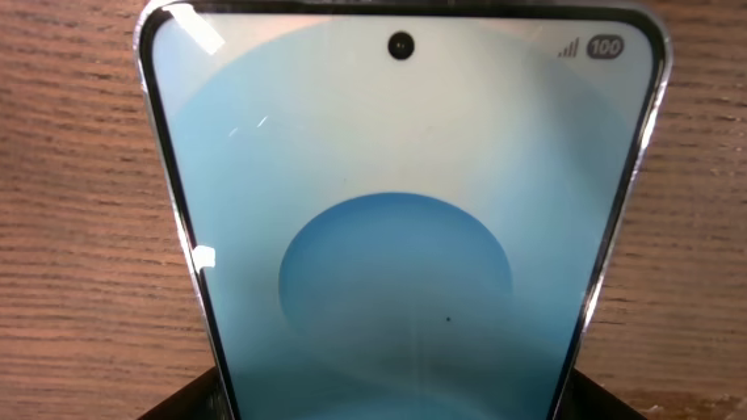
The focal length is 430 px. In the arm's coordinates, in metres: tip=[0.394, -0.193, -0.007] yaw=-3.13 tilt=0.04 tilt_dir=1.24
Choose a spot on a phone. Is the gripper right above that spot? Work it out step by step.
Phone: pixel (405, 139)
Spot straight below the gripper: (391, 388)
Error right in the picture ≈ 0.002 m
Error up in the picture ≈ 0.058 m
Picture right, in the arm's axes = (cos(yaw), sin(yaw)) = (cos(-3.13), sin(-3.13)) = (-1.000, -0.012)
Picture up, in the arm's axes = (-sin(yaw), cos(yaw)) = (0.012, -1.000)
Move = error right * picture right + error up * picture up = 0.002 * (-1.000, -0.012) + 0.058 * (0.012, -1.000) = (-0.001, -0.058) m
New position = tip + move = (0.394, -0.193) + (-0.001, -0.058) = (0.393, -0.251) m
Length of the move = sqrt((-0.001)^2 + (-0.058)^2) = 0.058 m
Lined up (within 0.02 m)? 0.058 >= 0.02, so no
